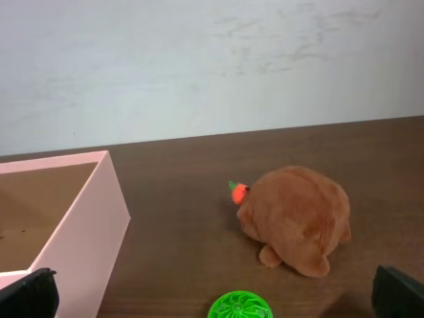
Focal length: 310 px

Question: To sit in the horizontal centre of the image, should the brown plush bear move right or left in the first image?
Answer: Left

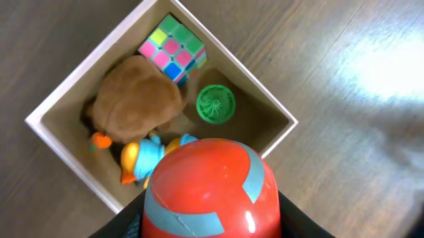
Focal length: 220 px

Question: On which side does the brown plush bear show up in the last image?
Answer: Left

